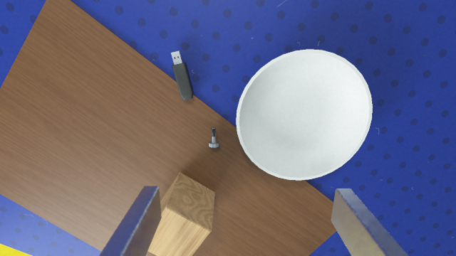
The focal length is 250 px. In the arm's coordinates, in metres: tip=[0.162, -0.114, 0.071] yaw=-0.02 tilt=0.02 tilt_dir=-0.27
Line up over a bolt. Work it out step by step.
Bolt: pixel (214, 141)
Where the gripper would land: (237, 133)
Error right in the picture ~ -0.026 m
Error up in the picture ~ -0.008 m
Picture right, in the arm's axes = (cos(yaw), sin(yaw)) = (cos(-0.02), sin(-0.02)) = (1.000, -0.020)
Picture up, in the arm's axes = (-sin(yaw), cos(yaw)) = (0.020, 1.000)
Move = error right * picture right + error up * picture up = -0.026 * (1.000, -0.020) + (-0.008) * (0.020, 1.000) = (-0.026, -0.007) m
New position = tip + move = (0.162, -0.114) + (-0.026, -0.007) = (0.136, -0.121) m
Length of the move = sqrt((-0.026)**2 + (-0.007)**2) = 0.027 m
Lined up to begin with (within 0.02 m)? 0.027 >= 0.02, so no
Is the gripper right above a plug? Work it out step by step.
Plug: pixel (182, 77)
Where the gripper would land: (237, 133)
Error right in the picture ~ -0.058 m
Error up in the picture ~ 0.061 m
Picture right, in the arm's axes = (cos(yaw), sin(yaw)) = (cos(-0.02), sin(-0.02)) = (1.000, -0.020)
Picture up, in the arm's axes = (-sin(yaw), cos(yaw)) = (0.020, 1.000)
Move = error right * picture right + error up * picture up = -0.058 * (1.000, -0.020) + 0.061 * (0.020, 1.000) = (-0.057, 0.062) m
New position = tip + move = (0.162, -0.114) + (-0.057, 0.062) = (0.105, -0.052) m
Length of the move = sqrt((-0.057)**2 + 0.062**2) = 0.084 m
Lined up (within 0.02 m)? 0.084 >= 0.02, so no
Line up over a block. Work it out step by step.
Block: pixel (183, 218)
Where the gripper would land: (237, 133)
Error right in the picture ~ -0.052 m
Error up in the picture ~ -0.061 m
Picture right, in the arm's axes = (cos(yaw), sin(yaw)) = (cos(-0.02), sin(-0.02)) = (1.000, -0.020)
Picture up, in the arm's axes = (-sin(yaw), cos(yaw)) = (0.020, 1.000)
Move = error right * picture right + error up * picture up = -0.052 * (1.000, -0.020) + (-0.061) * (0.020, 1.000) = (-0.053, -0.060) m
New position = tip + move = (0.162, -0.114) + (-0.053, -0.060) = (0.109, -0.174) m
Length of the move = sqrt((-0.053)**2 + (-0.060)**2) = 0.080 m
Lined up to begin with (within 0.02 m)? 0.080 >= 0.02, so no
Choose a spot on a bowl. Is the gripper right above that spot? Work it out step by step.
Bowl: pixel (304, 114)
Where the gripper would land: (237, 133)
Error right in the picture ~ 0.071 m
Error up in the picture ~ 0.022 m
Picture right, in the arm's axes = (cos(yaw), sin(yaw)) = (cos(-0.02), sin(-0.02)) = (1.000, -0.020)
Picture up, in the arm's axes = (-sin(yaw), cos(yaw)) = (0.020, 1.000)
Move = error right * picture right + error up * picture up = 0.071 * (1.000, -0.020) + 0.022 * (0.020, 1.000) = (0.071, 0.021) m
New position = tip + move = (0.162, -0.114) + (0.071, 0.021) = (0.233, -0.093) m
Length of the move = sqrt(0.071**2 + 0.021**2) = 0.074 m
Lined up (within 0.02 m)? 0.074 >= 0.02, so no
